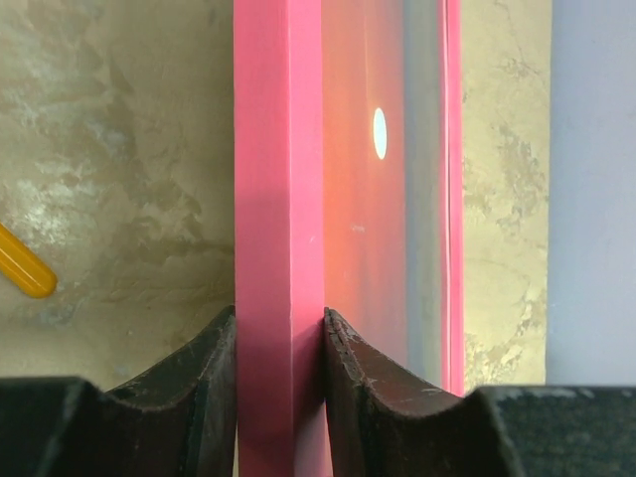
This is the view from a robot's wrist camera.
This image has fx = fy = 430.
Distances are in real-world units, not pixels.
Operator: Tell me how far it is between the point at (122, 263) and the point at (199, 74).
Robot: Roughly 5.0 inches.
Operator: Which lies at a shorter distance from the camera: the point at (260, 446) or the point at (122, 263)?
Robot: The point at (260, 446).
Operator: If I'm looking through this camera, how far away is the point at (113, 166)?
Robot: Roughly 9.3 inches.
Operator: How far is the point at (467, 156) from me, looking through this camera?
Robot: Roughly 17.9 inches.
